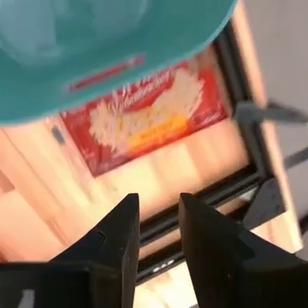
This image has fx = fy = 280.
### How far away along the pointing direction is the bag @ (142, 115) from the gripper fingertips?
19.5 cm along the approach axis.

